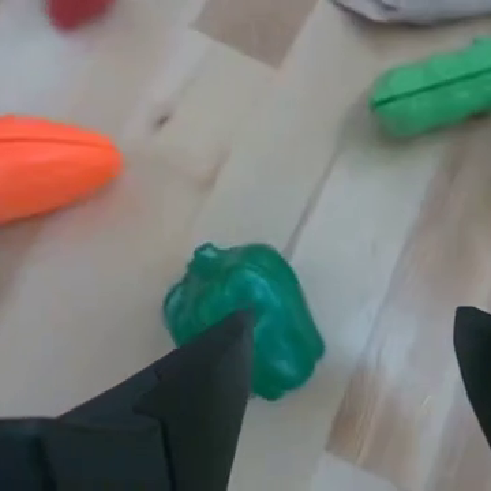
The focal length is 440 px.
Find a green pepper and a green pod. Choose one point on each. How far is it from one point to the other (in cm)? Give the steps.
Green pepper: at (239, 278), depth ≈ 14.0 cm
Green pod: at (437, 90), depth ≈ 18.8 cm
Offset in the image plane ≈ 10.8 cm
Depth offset = 18.8 − 14.0 = 4.8 cm
Straight-line distance = √(offset in the image plane² + depth offset²) = √(10.8² + 4.8²) = 11.8 cm
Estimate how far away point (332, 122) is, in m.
0.209
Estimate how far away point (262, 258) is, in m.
0.147
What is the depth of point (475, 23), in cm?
23.5
